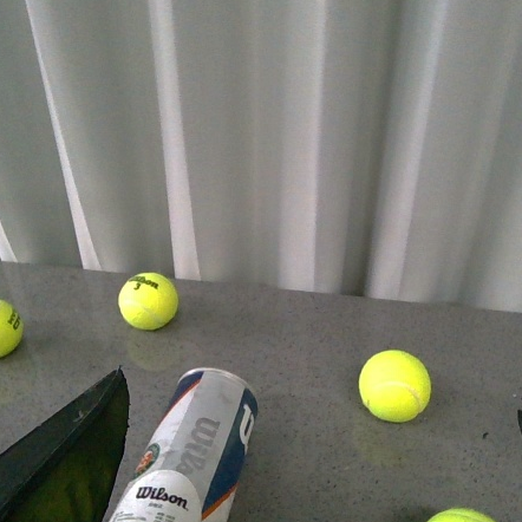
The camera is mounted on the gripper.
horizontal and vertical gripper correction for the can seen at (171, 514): Left 0.07 metres, then down 0.20 metres.
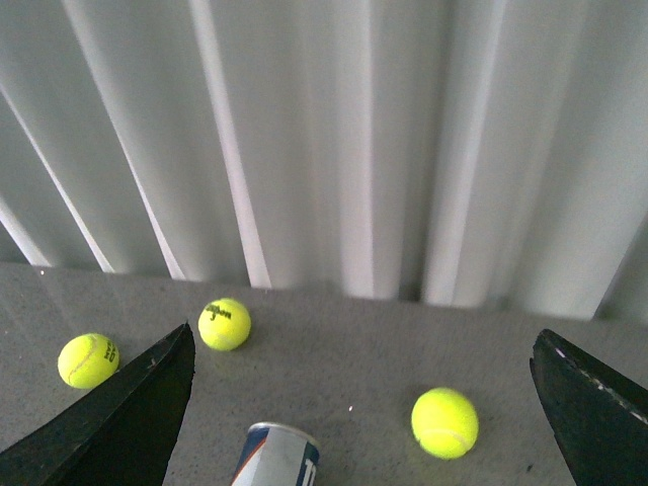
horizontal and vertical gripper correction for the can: Left 0.05 metres, then down 0.28 metres.
